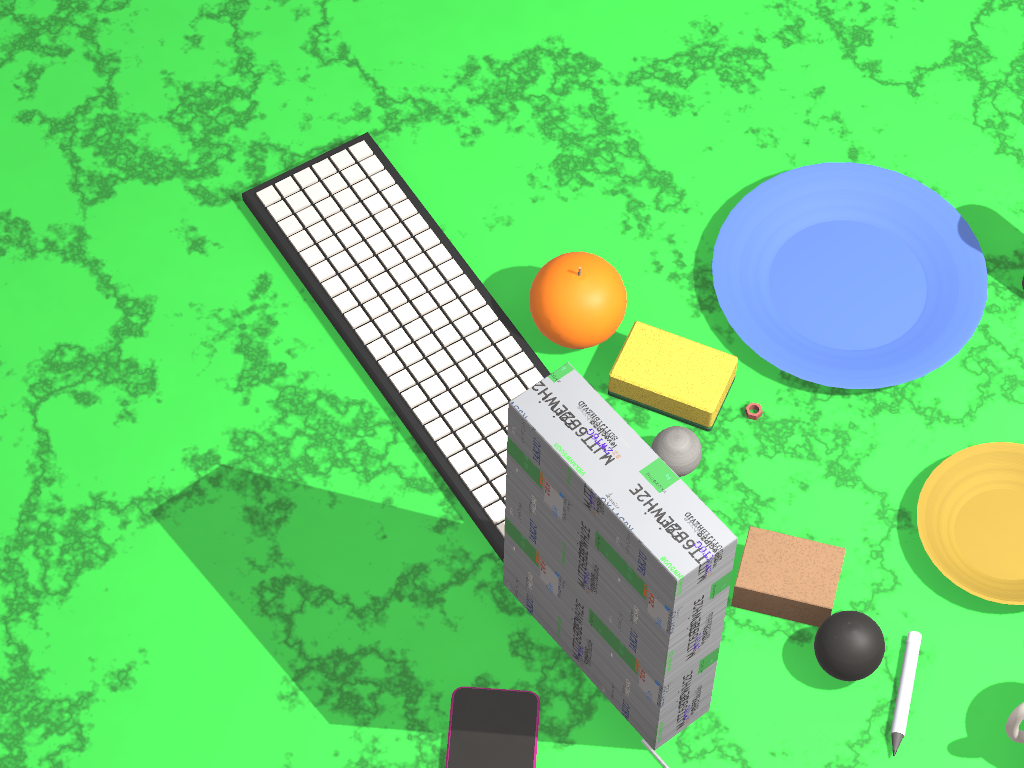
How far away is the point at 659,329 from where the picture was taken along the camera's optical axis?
252.5 cm

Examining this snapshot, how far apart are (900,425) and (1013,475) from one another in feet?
0.35

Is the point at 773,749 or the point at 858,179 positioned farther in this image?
the point at 858,179

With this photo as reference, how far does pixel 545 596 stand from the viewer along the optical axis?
2.36m

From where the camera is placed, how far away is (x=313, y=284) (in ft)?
8.42

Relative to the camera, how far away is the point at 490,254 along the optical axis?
2605mm

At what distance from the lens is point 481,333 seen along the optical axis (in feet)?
8.33

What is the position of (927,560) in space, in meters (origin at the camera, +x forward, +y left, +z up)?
(2.446, -0.344, -0.146)

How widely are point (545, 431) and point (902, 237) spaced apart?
22.37 inches

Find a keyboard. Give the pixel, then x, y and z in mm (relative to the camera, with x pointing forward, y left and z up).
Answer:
(406, 313), at (2549, 91, 61)

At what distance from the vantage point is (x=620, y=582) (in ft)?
7.24

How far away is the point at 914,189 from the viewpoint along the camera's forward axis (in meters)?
2.63

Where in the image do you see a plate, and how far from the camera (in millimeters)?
(850, 275), 2594 millimeters

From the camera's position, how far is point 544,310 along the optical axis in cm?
250.5

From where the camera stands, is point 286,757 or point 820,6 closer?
point 286,757

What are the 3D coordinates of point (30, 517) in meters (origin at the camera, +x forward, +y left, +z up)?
(2.454, 0.400, -0.111)

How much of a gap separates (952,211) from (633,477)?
1.930 feet

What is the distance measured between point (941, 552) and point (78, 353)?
0.75m

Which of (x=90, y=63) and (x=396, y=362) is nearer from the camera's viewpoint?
(x=396, y=362)
